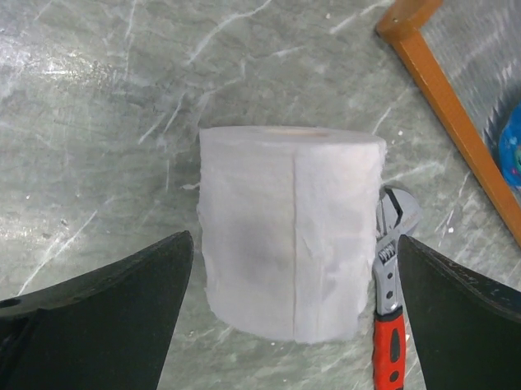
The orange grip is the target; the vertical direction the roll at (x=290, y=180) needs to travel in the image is down.
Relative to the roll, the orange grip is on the right in the image.
